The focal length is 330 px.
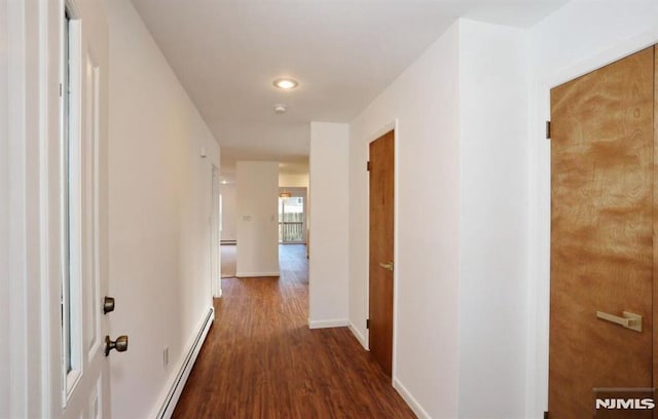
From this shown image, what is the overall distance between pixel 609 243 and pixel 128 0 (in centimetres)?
242

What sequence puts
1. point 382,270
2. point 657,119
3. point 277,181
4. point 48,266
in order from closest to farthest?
point 48,266, point 657,119, point 382,270, point 277,181

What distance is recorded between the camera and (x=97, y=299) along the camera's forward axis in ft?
3.16

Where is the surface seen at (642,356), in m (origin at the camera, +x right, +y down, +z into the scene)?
(1.24, 0.58, 1.29)

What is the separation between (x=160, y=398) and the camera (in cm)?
202

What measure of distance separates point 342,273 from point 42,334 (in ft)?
10.9

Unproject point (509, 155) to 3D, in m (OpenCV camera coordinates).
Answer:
(1.00, -0.30, 1.80)

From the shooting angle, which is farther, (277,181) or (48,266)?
(277,181)

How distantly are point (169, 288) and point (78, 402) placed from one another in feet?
4.92

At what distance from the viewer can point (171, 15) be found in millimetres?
1671

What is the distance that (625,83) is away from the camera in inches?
52.6

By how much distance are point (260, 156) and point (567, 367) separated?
5.28m

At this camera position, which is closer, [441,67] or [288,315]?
[441,67]

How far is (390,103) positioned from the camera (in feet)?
8.69

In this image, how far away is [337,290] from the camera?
3.80 m

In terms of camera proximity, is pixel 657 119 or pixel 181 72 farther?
pixel 181 72

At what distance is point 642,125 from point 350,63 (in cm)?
160

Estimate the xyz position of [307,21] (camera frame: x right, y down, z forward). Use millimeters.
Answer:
(-112, -1003, 1729)

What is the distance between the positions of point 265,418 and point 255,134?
322 cm

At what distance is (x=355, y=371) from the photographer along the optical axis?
2775mm

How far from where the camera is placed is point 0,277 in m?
0.50

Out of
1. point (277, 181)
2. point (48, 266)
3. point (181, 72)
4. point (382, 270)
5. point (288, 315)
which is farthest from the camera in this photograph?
point (277, 181)

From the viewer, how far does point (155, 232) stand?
6.34 ft
